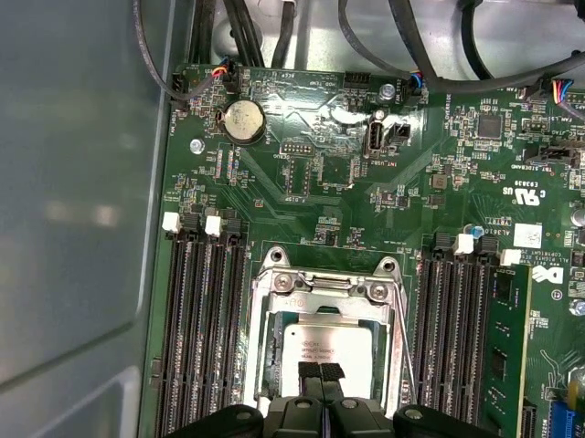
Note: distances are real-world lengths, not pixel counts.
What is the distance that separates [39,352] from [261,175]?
0.382 feet

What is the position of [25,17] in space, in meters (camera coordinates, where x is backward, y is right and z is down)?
(-0.097, -0.073, -0.056)

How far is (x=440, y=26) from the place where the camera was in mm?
196

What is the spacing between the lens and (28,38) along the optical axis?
3.89 inches

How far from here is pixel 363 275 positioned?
0.176 m

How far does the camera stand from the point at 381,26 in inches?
7.81

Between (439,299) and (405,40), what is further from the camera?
(439,299)

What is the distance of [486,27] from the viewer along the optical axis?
0.195 m

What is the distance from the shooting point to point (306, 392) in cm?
12.4

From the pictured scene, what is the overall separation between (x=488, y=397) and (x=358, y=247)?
90 mm

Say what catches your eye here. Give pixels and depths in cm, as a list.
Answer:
- case wall (83, 202): 12.9 cm
- cpu cover (322, 306): 17.4 cm
- coin battery (244, 119): 18.0 cm

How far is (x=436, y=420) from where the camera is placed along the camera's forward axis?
0.310 ft

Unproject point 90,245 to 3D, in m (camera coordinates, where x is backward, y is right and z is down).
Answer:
(-0.136, -0.076, 0.008)

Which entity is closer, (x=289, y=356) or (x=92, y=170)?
(x=92, y=170)

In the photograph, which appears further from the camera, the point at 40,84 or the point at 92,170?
the point at 92,170

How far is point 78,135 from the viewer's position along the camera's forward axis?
4.85 inches

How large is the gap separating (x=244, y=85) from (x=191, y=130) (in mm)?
36

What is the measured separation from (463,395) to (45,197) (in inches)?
7.62
